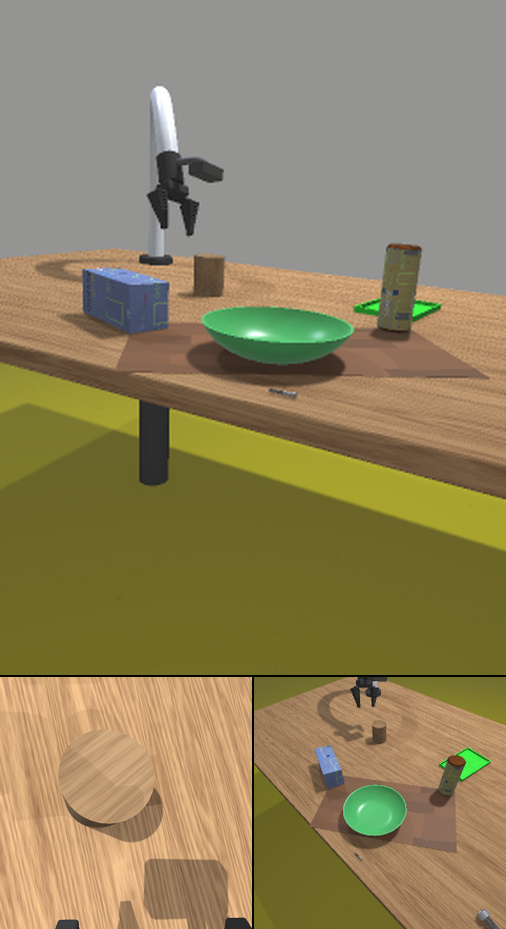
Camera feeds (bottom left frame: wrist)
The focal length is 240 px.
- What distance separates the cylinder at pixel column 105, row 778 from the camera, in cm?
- 14.8 centimeters
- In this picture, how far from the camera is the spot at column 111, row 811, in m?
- 0.146 meters
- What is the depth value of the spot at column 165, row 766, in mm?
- 241 millimeters
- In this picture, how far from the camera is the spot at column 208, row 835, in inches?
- 9.5 inches
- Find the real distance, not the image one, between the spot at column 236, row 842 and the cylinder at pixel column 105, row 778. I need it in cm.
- 16.8 centimeters
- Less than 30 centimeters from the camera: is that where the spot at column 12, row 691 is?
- yep
